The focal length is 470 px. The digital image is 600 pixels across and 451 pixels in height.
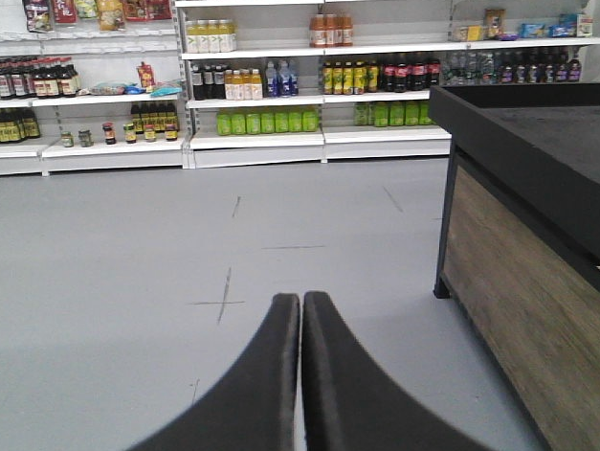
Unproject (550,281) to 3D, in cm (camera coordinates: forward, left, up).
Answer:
(99.5, -51.8, -11.7)

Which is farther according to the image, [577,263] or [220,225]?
[220,225]

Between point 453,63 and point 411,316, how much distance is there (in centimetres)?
221.8

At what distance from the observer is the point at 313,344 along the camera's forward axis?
3.70 inches

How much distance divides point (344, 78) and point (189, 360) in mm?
2170

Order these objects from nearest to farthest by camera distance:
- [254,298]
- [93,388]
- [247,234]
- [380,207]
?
[93,388] → [254,298] → [247,234] → [380,207]

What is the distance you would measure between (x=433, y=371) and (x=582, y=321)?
1.901ft

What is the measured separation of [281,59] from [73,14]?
1350mm

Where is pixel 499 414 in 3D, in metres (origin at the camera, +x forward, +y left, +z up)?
(1.257, -0.515, -0.488)

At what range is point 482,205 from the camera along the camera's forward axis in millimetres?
1310

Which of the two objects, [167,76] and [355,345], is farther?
[167,76]

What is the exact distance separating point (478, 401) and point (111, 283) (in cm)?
136.3

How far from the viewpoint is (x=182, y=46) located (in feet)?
10.259

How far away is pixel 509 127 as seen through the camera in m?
1.019

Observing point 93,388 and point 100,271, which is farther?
point 100,271

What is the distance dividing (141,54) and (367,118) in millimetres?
1602

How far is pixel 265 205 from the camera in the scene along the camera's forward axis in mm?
2533

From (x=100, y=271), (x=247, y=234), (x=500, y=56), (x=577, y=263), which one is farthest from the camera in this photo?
(x=500, y=56)

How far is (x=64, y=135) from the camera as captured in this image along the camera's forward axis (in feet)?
10.128

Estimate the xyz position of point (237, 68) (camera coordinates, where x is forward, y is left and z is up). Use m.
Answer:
(3.160, 0.420, 1.057)

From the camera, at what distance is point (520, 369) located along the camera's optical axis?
114.1 centimetres

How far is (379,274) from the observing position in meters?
1.879

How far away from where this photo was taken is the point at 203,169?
3.070 m
